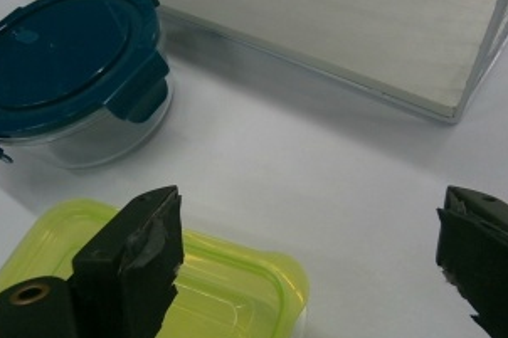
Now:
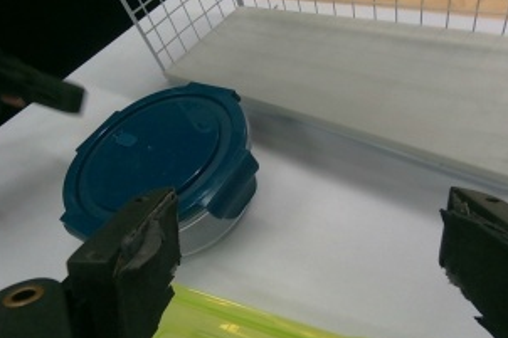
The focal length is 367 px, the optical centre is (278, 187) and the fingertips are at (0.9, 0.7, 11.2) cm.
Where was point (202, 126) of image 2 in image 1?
[111, 26]
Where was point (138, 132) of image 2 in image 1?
[41, 29]
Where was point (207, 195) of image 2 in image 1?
[108, 94]
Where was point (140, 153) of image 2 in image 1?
[41, 51]
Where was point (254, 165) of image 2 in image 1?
[164, 68]
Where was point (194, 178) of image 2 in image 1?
[97, 76]
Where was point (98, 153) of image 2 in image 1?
out of view
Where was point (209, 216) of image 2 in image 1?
[111, 116]
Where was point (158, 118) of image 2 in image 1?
[64, 15]
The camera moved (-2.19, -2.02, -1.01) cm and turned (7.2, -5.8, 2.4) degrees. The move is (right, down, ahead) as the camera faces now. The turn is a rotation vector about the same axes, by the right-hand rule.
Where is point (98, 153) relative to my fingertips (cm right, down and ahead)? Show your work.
Match in image 1: out of view, so can't triangulate
Depth ≈ 28.4 cm
Right of the camera = (x - centre x) * depth / focal length = (98 - 278) * 28.4 / 367 = -13.9 cm
Down from the camera = (y - centre y) * depth / focal length = (153 - 187) * 28.4 / 367 = -2.6 cm
Offset = (right, down, depth) - fingertips = (-13.9, -2.6, 28.4) - (0.9, 0.7, 11.2) = (-14.8, -3.3, 17.2) cm
Between the fingers? no
